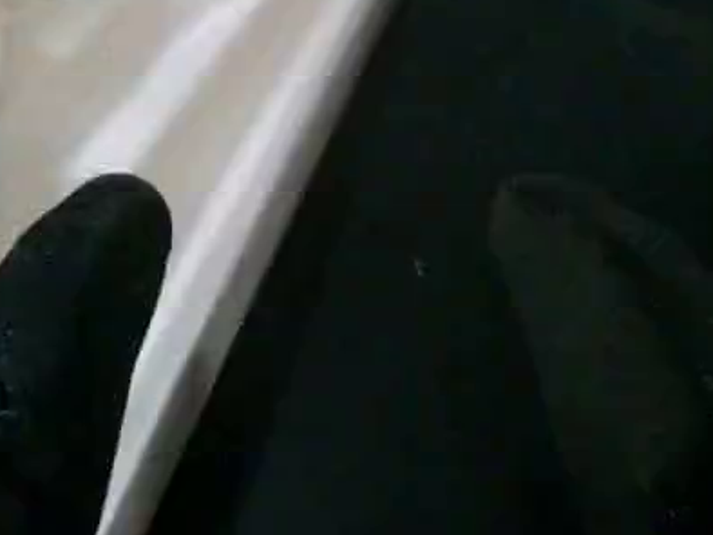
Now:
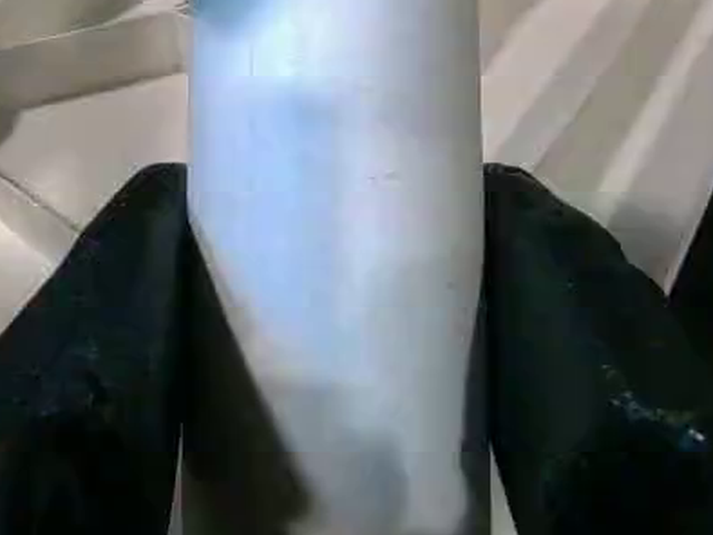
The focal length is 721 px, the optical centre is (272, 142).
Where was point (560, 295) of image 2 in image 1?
on the gripper
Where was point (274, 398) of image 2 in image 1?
out of view
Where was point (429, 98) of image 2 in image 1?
out of view
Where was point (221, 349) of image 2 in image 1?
out of view
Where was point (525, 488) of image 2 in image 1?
on the gripper
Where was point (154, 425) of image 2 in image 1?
on the gripper
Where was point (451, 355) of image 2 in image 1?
out of view
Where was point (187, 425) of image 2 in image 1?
out of view
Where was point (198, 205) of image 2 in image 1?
out of view
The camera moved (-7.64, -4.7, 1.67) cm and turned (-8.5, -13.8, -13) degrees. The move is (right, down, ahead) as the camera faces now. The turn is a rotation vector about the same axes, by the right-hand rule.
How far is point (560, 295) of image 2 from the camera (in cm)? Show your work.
Same point in image 1: it moves with the camera, so can't triangulate
Depth ≈ 7.5 cm
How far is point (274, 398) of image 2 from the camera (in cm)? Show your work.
Same point in image 1: out of view, so can't triangulate
Depth ≈ 8.0 cm
